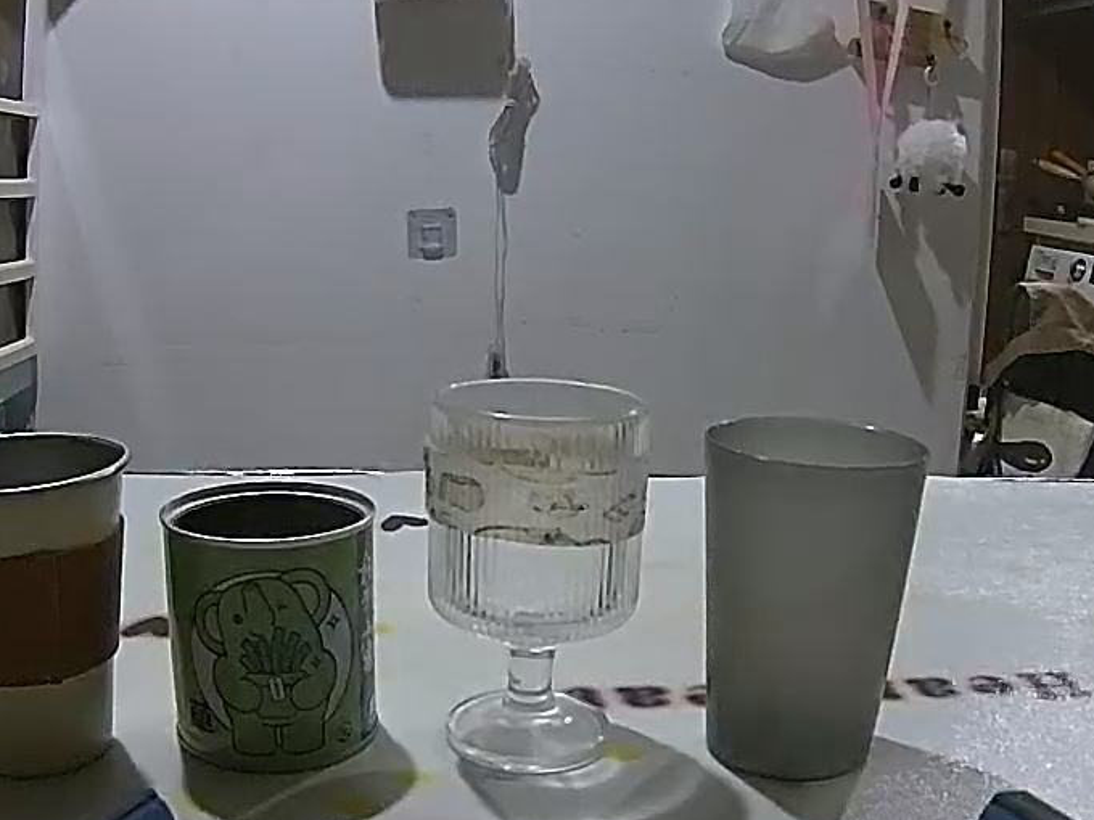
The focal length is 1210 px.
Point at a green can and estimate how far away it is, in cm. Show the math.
Position in the image: (269, 563)
Opposite edges: (171, 627), (372, 627)
Span in the image = 372 - 171 = 201 px
Actual span: about 6.6 cm
Distance = focal length * actual span / span in the image = 1210 * 6.6 / 201 = 39.7 cm
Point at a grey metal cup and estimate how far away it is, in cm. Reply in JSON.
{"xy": [805, 504], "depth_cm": 36.3}
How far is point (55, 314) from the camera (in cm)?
126.7
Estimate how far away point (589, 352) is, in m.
1.35
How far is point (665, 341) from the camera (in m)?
1.35
